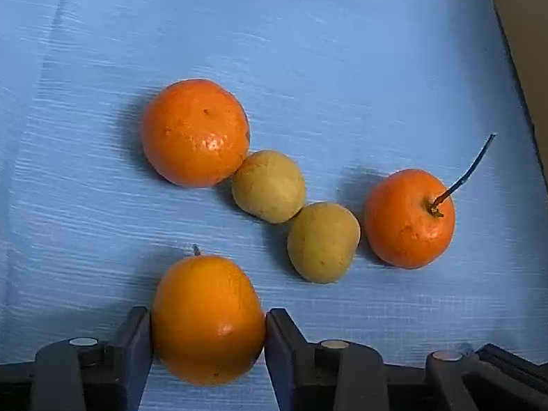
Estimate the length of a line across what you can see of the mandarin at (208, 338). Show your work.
Real size ~ 3.8 cm
Edge pixels: (205, 256), (211, 386)
Size in pixels = sqrt((211 - 205)**2 + (386 - 256)**2) = 130 px
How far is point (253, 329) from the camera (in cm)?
14.0
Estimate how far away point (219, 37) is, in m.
0.226
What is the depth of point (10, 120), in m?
0.180
